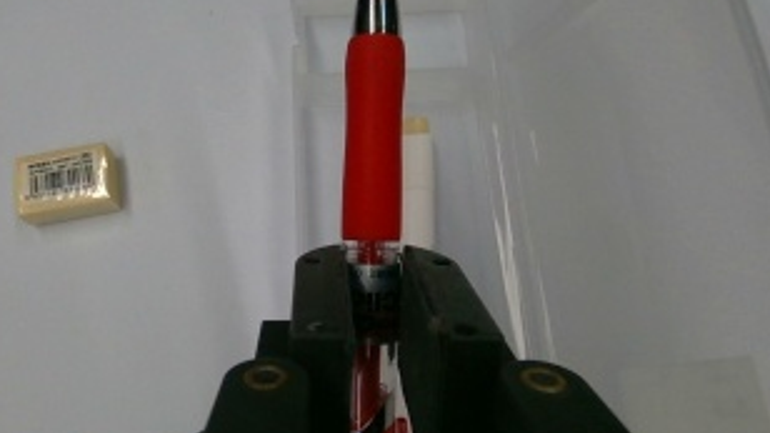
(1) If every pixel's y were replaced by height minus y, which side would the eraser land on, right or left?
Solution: left
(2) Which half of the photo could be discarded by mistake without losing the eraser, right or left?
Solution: right
